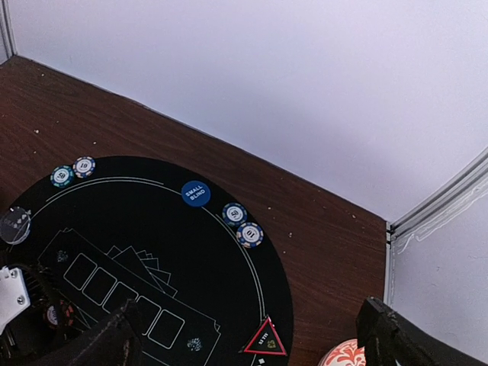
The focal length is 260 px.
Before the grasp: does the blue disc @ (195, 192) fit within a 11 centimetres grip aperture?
yes

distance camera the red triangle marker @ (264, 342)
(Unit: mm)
roughly 303 millimetres

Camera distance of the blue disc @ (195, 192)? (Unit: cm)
roughly 42 centimetres

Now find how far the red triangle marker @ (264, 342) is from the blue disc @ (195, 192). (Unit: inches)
roughly 10 inches

